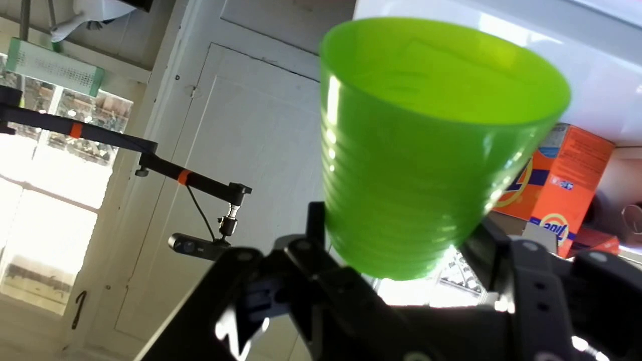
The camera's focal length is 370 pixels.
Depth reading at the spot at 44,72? 1238 mm
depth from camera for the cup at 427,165 97 mm
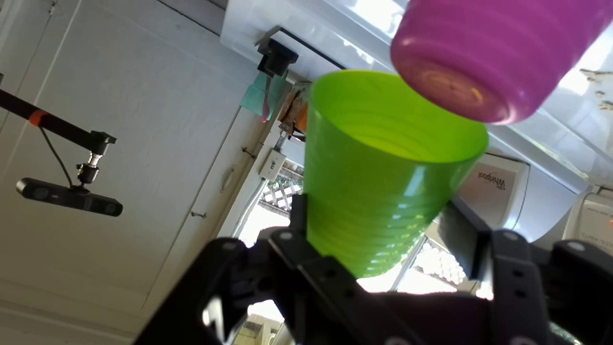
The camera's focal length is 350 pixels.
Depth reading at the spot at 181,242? 1406 mm
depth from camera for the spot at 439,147 169 mm
